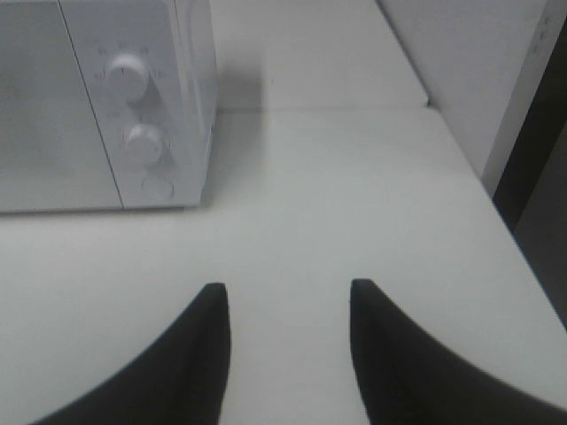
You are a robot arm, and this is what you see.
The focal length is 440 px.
Prompt: From the camera's point of view, which is nearer: pixel (112,135) or the wall at (478,70)?
Response: pixel (112,135)

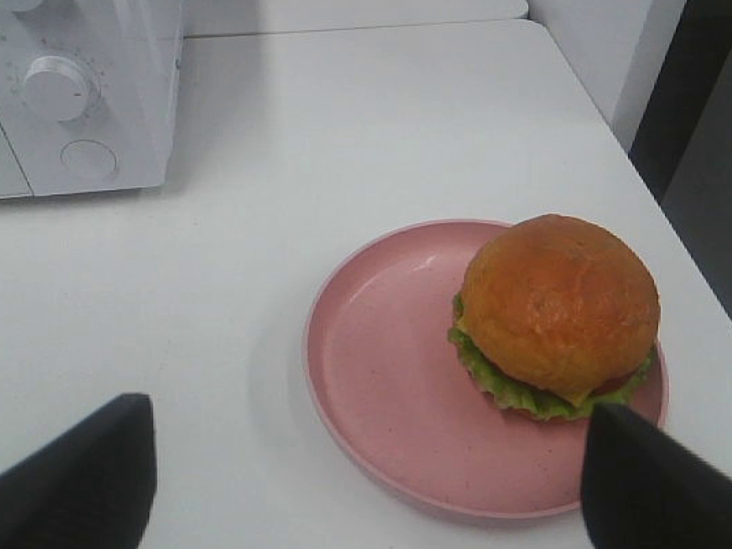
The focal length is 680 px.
Prompt: From the camera's point of view, which is nearer: the burger at (557,314) or the pink plate at (390,390)?
Response: the burger

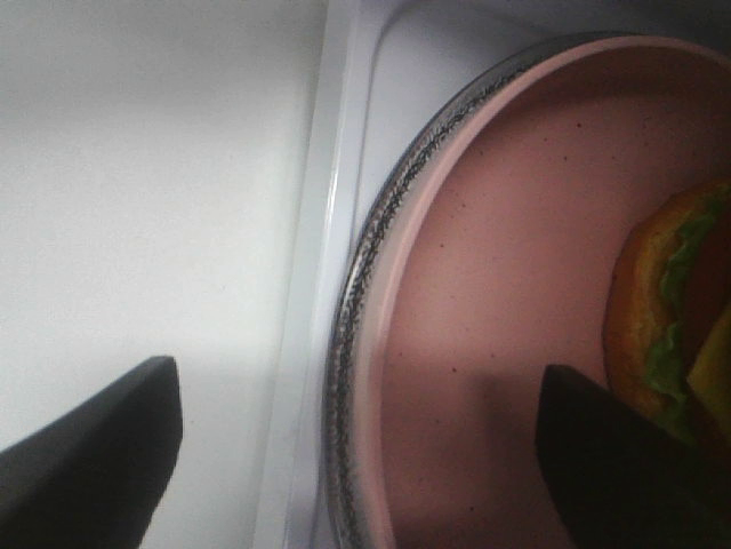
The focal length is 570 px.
Prompt: From the camera's point of view, which is nearer: pixel (337,420) or pixel (560,191)?
Response: pixel (337,420)

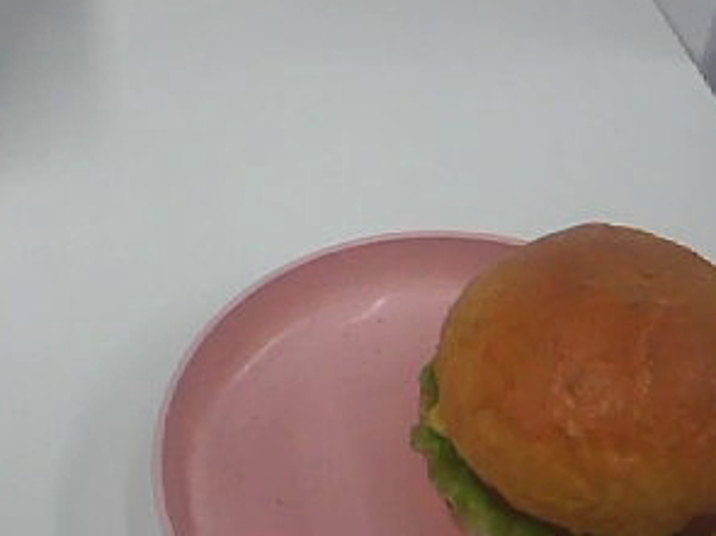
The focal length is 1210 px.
Prompt: From the camera's point of view, which is nearer: the small round burger at (603,398) or pixel (544,100)?
Response: the small round burger at (603,398)

